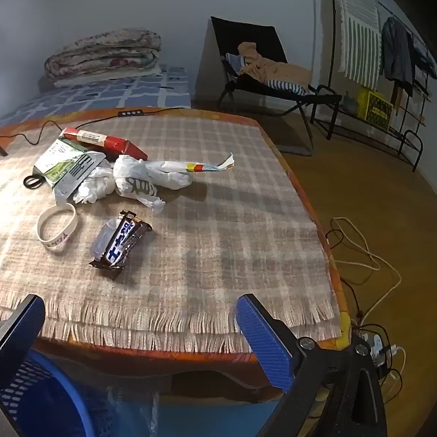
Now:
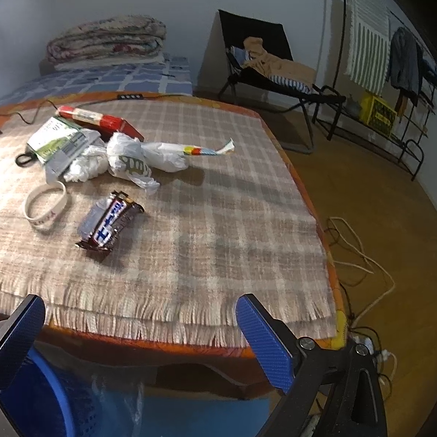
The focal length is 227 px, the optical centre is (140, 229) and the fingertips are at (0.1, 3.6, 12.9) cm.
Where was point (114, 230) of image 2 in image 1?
[124, 249]
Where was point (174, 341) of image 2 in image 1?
[186, 350]
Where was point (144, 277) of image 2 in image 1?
[156, 292]
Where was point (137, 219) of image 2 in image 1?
[146, 237]
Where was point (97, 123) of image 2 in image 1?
[101, 144]
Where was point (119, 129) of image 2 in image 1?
[123, 150]
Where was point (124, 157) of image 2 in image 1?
[130, 179]
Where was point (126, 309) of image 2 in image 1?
[140, 322]
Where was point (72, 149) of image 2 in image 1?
[79, 172]
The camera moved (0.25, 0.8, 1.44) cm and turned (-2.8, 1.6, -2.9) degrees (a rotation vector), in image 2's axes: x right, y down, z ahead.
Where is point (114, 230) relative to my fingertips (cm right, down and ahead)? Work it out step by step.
In image 1: (124, 249)
Lens distortion: small
With the camera's turn undone = (124, 249) rotated by (2.8, -1.6, 2.9) degrees = (117, 237)
Parallax in y = 237 − 230 = 7 px, too small to triangulate
Depth ≈ 23.5 cm
Right of the camera = (x − centre x) × depth / focal length = (114 − 140) × 23.5 / 227 = -2.7 cm
Down from the camera = (y − centre y) × depth / focal length = (230 − 229) × 23.5 / 227 = 0.1 cm
From the fingertips = (right, down, depth) − fingertips = (-2.7, 0.1, 23.5) − (0.1, 3.6, 12.9) = (-2.8, -3.5, 10.6) cm
Between the fingers? no
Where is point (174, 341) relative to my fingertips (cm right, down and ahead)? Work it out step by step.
In image 1: (186, 350)
Lens distortion: too large to triangulate
Depth ≈ 17.9 cm
Right of the camera ≈ 2.9 cm
Down from the camera ≈ 9.7 cm
From the fingertips = (right, down, depth) − fingertips = (2.9, 9.7, 17.9) − (0.1, 3.6, 12.9) = (2.8, 6.1, 5.0) cm
Between the fingers? no
